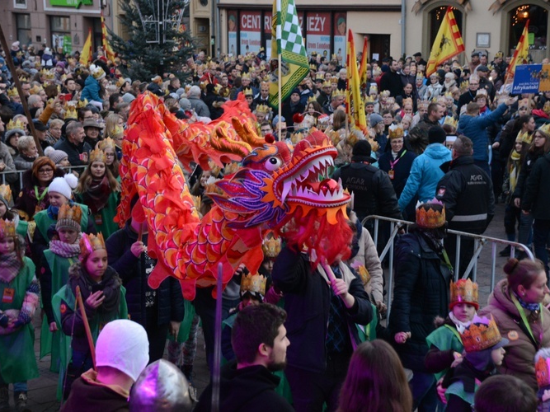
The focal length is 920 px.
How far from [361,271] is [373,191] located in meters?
2.58

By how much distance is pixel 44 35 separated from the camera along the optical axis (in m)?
44.7

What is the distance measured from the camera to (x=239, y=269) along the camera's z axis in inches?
264

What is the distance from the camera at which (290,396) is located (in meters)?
5.98

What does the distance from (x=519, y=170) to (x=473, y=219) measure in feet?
9.31

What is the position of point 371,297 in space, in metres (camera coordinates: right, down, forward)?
(0.69, 0.65, 6.57)

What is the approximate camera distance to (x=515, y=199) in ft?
34.2

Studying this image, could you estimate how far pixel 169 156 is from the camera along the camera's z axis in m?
6.75

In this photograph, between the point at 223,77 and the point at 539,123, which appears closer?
the point at 539,123

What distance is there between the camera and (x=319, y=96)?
18081mm

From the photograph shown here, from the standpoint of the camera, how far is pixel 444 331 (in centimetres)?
546

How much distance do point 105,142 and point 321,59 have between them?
22199 mm

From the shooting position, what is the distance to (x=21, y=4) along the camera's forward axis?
45773 millimetres

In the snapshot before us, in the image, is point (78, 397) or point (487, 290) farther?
point (487, 290)

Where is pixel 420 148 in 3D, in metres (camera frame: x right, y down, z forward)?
(1.67, -0.66, 10.58)

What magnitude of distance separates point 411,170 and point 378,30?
24.1m

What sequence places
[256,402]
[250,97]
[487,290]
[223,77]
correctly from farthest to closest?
1. [223,77]
2. [250,97]
3. [487,290]
4. [256,402]

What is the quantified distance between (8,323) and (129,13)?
1711 centimetres

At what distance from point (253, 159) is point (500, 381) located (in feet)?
8.20

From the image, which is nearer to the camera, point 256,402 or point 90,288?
point 256,402

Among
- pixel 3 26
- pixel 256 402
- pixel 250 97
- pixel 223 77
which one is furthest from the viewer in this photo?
pixel 3 26

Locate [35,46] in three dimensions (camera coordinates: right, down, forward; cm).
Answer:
(-1168, -777, 4484)

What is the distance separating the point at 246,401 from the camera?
12.2ft
